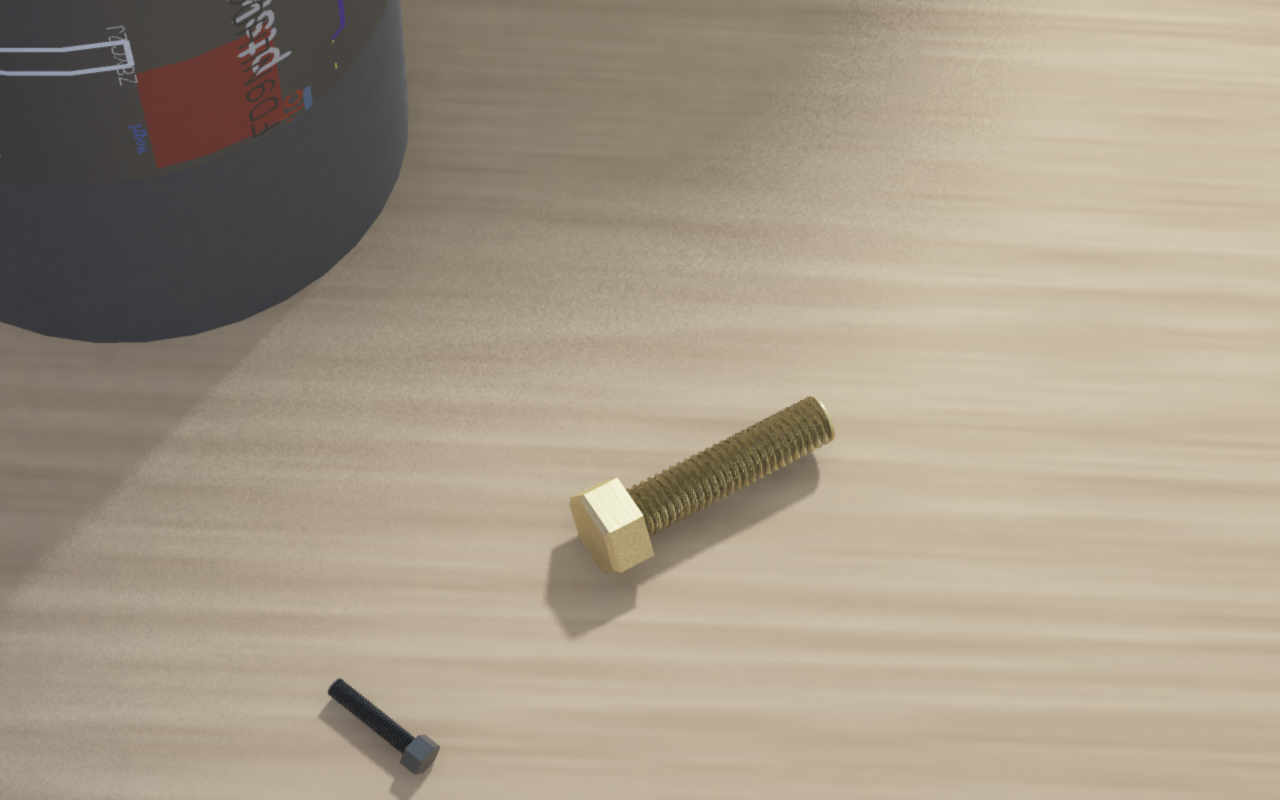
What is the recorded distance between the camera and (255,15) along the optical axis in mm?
281

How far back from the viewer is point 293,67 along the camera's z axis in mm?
295

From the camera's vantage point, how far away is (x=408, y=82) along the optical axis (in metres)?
0.36

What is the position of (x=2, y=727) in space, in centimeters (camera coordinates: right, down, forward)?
(-8.9, 4.6, 29.4)

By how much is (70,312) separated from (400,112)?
62mm

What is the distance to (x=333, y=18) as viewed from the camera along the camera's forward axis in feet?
0.97

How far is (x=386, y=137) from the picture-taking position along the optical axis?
0.34 m

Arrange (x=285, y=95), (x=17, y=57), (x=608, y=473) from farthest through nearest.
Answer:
(x=608, y=473), (x=285, y=95), (x=17, y=57)

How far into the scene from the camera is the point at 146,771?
0.957ft

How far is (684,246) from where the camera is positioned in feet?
1.13

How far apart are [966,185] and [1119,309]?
3.3 centimetres

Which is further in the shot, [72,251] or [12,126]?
[72,251]

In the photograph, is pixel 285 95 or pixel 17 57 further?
pixel 285 95

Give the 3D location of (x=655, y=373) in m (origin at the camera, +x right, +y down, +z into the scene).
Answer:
(0.002, -0.004, 0.330)

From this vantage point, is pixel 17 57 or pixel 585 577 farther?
pixel 585 577

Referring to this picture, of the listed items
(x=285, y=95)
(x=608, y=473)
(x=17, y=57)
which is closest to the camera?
(x=17, y=57)

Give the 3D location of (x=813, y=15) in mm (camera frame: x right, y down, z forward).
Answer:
(31, -68, 371)

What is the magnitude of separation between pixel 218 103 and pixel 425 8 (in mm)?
86

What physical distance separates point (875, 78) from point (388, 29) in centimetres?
9.0

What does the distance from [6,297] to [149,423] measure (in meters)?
0.03

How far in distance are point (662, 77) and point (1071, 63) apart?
0.235 ft

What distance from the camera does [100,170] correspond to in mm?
293

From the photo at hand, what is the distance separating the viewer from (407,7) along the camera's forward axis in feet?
1.21
